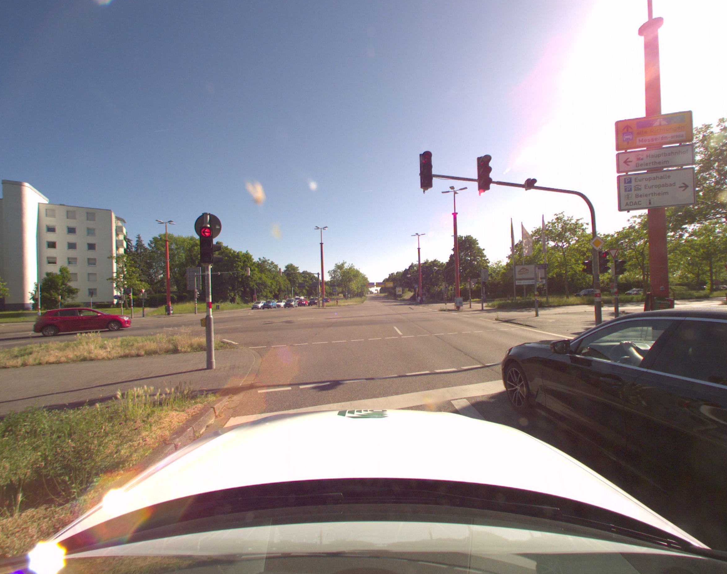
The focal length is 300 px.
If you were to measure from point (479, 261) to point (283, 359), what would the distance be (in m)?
63.0

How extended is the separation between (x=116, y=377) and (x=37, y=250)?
6799 cm

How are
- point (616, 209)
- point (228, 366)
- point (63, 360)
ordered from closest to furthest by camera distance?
1. point (228, 366)
2. point (63, 360)
3. point (616, 209)

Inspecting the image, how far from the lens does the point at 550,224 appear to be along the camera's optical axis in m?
37.9

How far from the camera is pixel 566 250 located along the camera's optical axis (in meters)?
37.7

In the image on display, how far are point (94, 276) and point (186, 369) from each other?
66439 mm

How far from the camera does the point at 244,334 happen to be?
13.0m

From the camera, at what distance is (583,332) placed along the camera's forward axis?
2979 millimetres

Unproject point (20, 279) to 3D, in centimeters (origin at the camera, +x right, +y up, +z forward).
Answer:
(-5435, 110, 4692)

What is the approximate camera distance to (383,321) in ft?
61.7

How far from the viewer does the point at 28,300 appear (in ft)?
155

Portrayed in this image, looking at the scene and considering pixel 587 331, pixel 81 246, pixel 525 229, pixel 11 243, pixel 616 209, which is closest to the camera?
pixel 587 331

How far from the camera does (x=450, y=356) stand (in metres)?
7.65

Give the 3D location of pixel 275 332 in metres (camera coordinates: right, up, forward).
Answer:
(-3.99, -2.05, 13.62)

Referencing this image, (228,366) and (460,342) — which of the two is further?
(460,342)

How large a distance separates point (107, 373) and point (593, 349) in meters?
8.78

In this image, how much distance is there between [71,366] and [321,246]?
137 ft

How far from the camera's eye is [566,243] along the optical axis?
3708cm

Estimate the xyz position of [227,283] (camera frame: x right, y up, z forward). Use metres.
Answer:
(-28.59, 0.72, 62.69)

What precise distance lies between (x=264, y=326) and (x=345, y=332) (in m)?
5.50

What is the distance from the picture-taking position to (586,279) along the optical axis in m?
63.3

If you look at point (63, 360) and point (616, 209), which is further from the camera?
point (616, 209)

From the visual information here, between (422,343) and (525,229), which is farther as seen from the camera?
(525,229)
